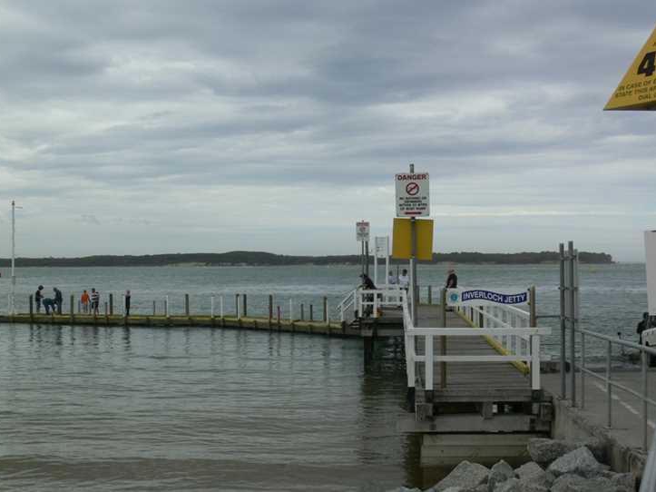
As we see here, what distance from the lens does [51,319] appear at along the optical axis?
41.6 meters

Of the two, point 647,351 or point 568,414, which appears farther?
point 568,414

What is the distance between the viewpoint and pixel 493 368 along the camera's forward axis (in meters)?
12.7

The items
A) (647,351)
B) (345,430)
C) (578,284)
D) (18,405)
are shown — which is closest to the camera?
(647,351)

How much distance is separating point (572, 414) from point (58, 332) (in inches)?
1256

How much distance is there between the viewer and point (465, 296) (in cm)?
1173

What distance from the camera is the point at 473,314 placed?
67.1ft

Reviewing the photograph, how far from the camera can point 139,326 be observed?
130 feet

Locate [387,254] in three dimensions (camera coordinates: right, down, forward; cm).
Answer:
(237, 34, 3178)

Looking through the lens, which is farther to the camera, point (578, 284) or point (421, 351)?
point (421, 351)

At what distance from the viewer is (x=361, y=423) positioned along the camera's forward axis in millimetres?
15116

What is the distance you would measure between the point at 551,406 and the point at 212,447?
18.6 feet

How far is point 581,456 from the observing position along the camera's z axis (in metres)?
7.82

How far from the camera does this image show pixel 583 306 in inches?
2624

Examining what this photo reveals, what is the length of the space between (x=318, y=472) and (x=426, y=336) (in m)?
2.84

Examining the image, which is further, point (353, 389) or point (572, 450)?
point (353, 389)

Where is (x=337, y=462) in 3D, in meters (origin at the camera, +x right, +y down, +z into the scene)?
(0.14, 3.28, 12.16)

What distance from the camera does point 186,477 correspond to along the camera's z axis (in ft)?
37.5

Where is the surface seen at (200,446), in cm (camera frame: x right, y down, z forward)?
(-211, 332, 1327)

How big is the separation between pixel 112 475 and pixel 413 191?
5.95 m

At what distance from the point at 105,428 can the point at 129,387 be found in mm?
5557

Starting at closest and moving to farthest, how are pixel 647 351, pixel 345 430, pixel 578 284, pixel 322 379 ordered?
pixel 647 351, pixel 578 284, pixel 345 430, pixel 322 379

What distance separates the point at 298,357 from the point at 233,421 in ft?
37.6
